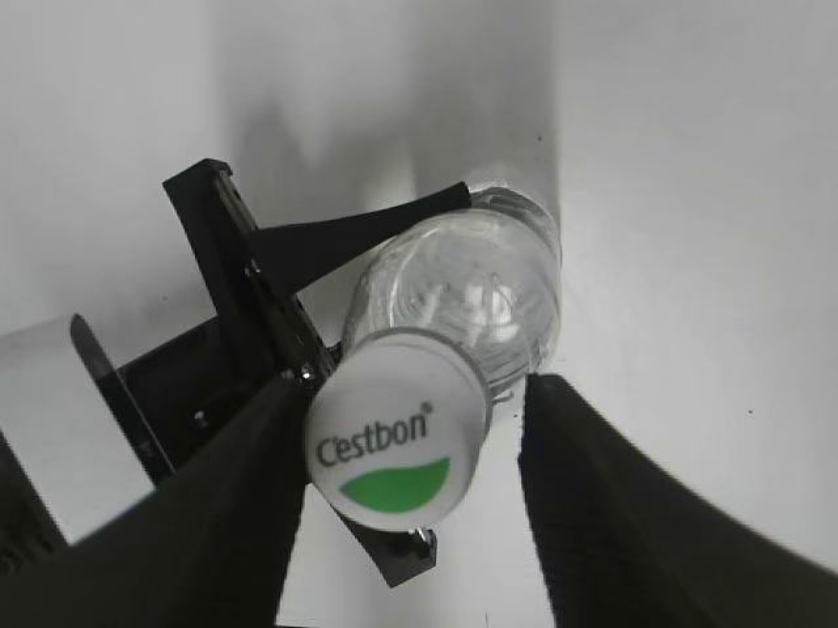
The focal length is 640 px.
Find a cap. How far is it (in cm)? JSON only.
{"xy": [394, 449], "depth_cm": 11.7}
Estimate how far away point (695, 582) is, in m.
0.06
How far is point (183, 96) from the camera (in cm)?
28.8
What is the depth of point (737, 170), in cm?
24.6
